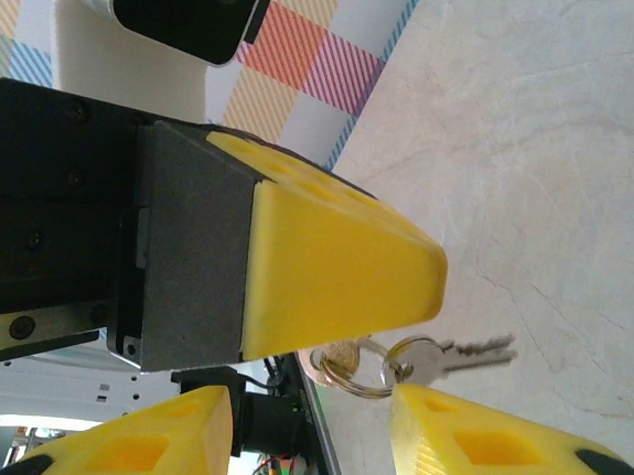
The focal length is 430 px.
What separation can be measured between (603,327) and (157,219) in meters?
0.243

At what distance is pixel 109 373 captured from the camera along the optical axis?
1.299 feet

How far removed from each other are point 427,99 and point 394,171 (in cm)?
8.1

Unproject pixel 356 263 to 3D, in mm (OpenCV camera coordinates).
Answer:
(7, 5, 83)

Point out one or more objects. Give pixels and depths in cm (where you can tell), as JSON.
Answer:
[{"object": "pale marbled table", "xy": [572, 143], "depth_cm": 28.8}, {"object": "small key ring", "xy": [365, 377]}]

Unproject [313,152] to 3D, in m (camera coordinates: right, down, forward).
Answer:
(-0.006, -0.130, 0.669)

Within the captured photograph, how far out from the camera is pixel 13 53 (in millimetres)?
499

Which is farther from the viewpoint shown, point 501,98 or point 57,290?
point 501,98

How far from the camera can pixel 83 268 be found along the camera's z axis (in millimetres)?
106

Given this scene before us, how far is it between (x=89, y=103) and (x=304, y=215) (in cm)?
6.0

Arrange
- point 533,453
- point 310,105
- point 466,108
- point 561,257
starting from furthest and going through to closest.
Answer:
point 310,105
point 466,108
point 561,257
point 533,453

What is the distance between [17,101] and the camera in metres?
0.087

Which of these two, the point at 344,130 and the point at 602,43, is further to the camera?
the point at 344,130

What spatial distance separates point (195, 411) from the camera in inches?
3.01

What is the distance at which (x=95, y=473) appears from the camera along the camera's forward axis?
0.059 meters

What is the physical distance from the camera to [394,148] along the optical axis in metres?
0.488

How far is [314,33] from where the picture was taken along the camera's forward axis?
1.924ft

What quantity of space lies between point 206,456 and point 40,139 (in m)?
0.074
